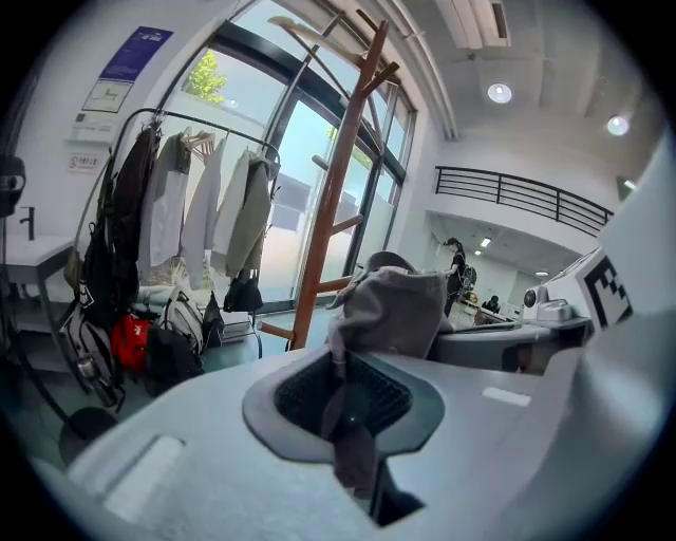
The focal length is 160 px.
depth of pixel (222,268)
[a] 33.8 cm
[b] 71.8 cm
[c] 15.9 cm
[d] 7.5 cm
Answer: b
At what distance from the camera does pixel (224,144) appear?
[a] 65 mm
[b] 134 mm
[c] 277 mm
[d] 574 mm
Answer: d
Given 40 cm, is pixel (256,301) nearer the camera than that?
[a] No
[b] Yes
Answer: a
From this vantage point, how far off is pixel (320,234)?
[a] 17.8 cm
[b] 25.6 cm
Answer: b
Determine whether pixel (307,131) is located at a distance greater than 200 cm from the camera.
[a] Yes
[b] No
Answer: b
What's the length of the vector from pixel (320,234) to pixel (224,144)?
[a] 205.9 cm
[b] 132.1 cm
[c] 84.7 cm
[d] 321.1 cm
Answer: c
